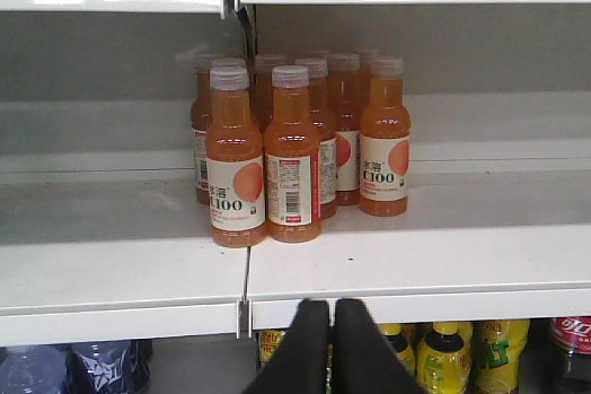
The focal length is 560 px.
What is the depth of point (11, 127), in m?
0.800
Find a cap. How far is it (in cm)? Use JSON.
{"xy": [285, 76], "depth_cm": 59.5}
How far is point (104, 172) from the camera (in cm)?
83.0
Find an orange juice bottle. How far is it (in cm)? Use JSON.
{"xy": [291, 133], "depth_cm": 61.0}
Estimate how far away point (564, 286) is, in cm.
57.5
